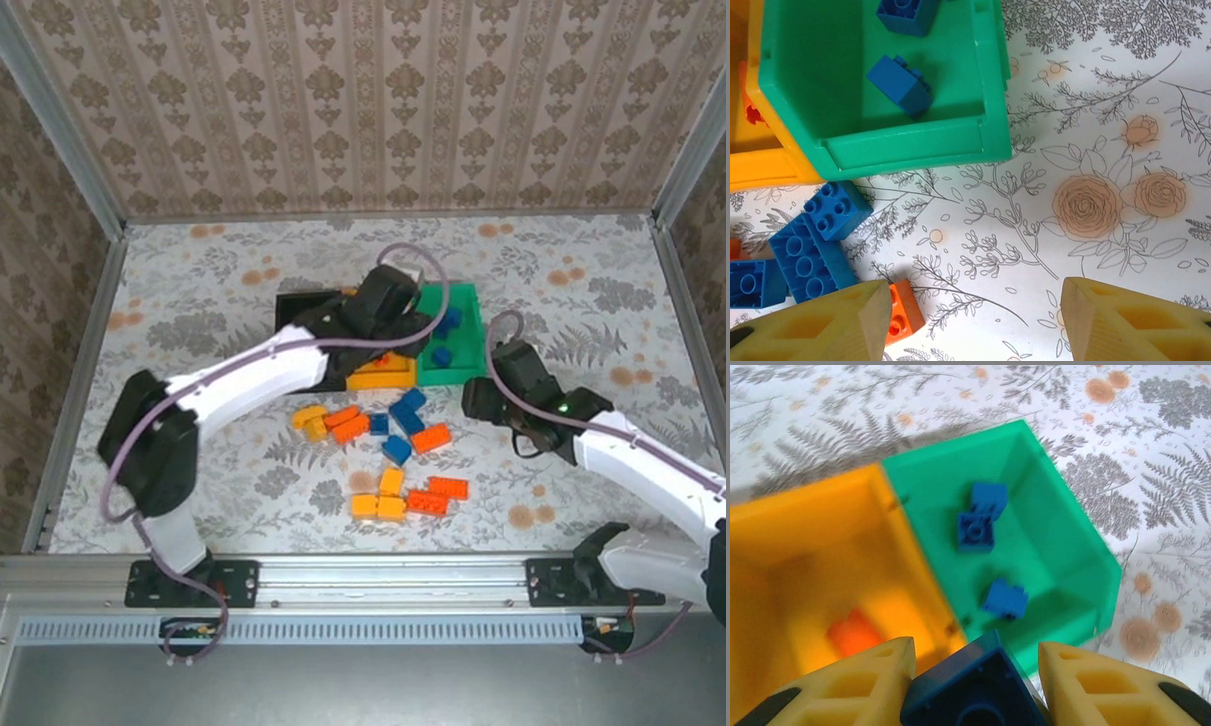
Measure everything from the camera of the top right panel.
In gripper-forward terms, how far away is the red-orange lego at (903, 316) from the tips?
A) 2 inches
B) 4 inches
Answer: A)
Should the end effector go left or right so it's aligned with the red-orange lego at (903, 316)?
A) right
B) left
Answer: B)
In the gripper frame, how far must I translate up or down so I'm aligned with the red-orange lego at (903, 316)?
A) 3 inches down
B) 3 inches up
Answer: A)
